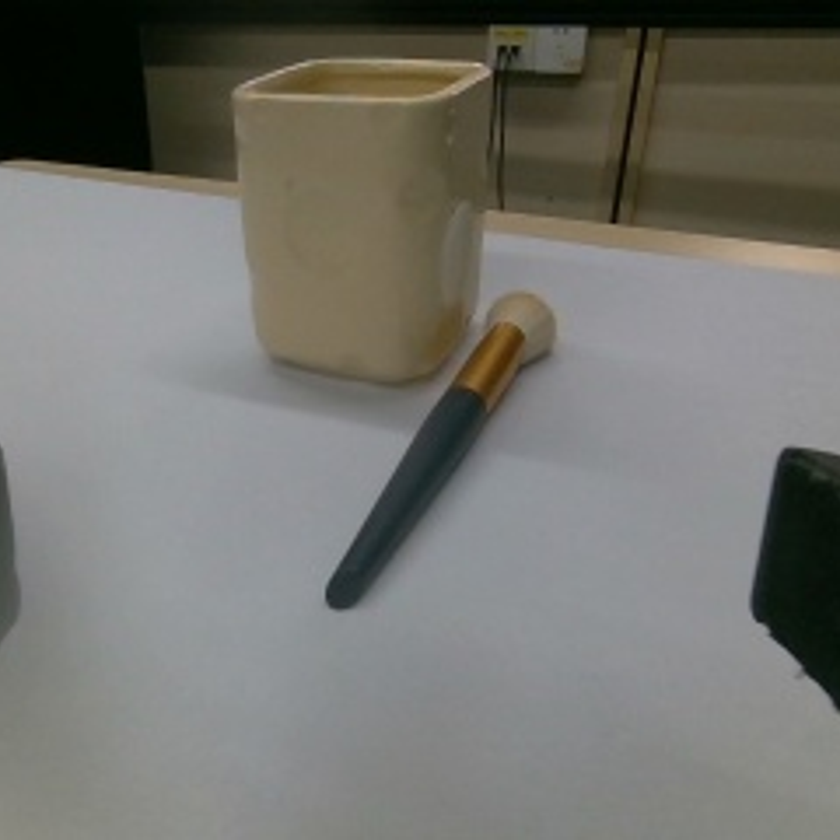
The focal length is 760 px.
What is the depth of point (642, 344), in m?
0.322
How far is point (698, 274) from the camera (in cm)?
38.3
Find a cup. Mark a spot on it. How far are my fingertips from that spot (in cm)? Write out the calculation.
Where the fingertips would meet: at (373, 477), depth ≈ 11.2 cm
Cup: at (362, 176), depth ≈ 25.5 cm
Forward = object depth - fingertip depth = 25.5 - 11.2 = 14.3 cm
Right of the fingertips ≈ 0.8 cm
Down from the fingertips ≈ -9.0 cm
Distance = √(forward² + right² + down²) = √(14.3² + 0.8² + (-9.0)²) = 16.9 cm
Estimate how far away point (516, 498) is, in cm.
24.1
